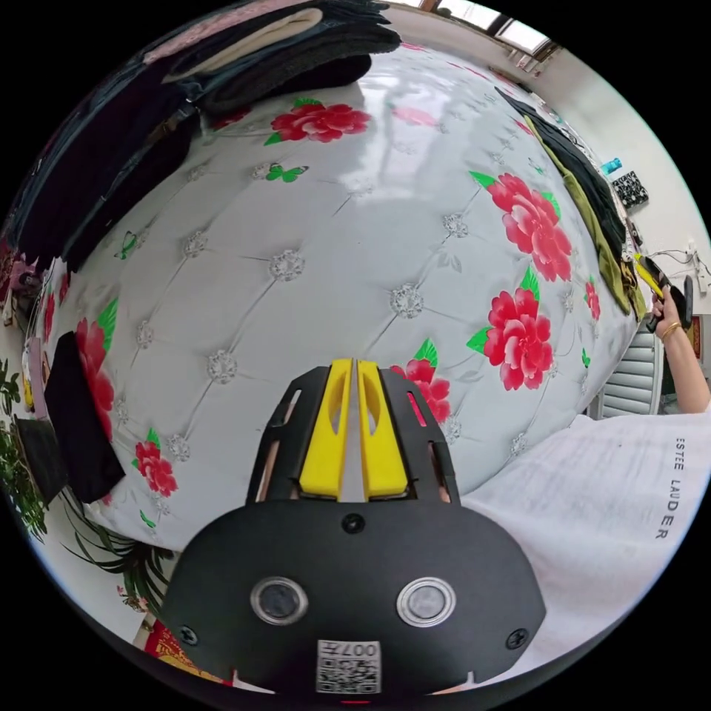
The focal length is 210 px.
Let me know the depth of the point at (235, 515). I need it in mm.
Looks like 44 mm.

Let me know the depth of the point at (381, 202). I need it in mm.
Looks like 173 mm.

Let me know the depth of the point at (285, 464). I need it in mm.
Looks like 65 mm.

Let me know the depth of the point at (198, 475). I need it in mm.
Looks like 160 mm.

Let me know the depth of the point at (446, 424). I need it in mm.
Looks like 182 mm.

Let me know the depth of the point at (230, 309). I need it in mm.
Looks like 162 mm.

